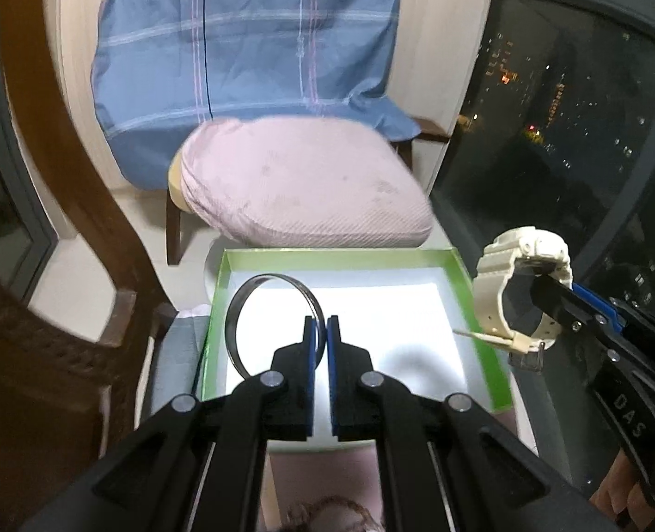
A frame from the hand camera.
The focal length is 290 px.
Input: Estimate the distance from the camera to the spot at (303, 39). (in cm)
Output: 64.1 centimeters
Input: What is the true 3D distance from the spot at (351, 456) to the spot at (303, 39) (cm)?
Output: 95.4 centimeters
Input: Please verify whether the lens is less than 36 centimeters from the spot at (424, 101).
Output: no
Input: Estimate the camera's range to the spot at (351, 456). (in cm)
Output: 23.0 centimeters
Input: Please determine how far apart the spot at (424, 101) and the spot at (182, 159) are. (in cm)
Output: 90.3 centimeters
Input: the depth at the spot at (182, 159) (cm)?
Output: 36.4 centimeters
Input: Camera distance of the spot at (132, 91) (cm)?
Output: 54.2 centimeters
